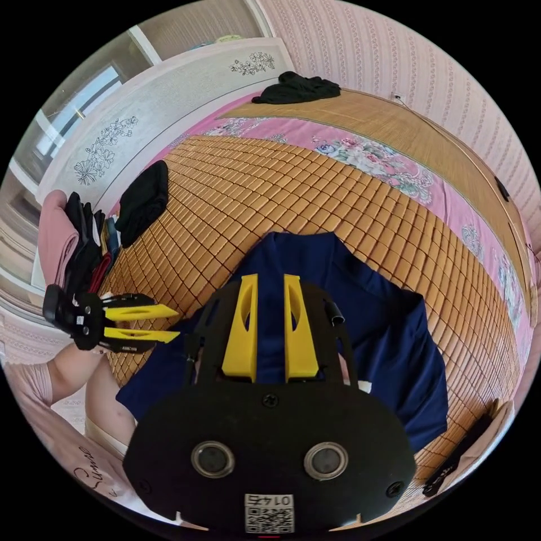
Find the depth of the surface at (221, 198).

319 mm

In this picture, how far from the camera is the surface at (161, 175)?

369 mm

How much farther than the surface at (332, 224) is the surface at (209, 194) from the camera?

85 mm

